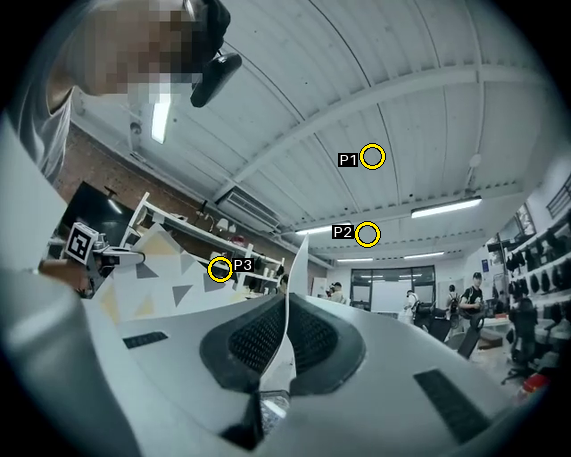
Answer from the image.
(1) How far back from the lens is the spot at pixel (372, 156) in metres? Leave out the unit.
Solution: 1.38
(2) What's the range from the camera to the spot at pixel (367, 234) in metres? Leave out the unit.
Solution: 3.14
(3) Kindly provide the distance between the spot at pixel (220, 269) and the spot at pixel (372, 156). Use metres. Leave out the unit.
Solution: 3.24
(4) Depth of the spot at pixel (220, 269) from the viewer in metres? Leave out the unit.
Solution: 2.63
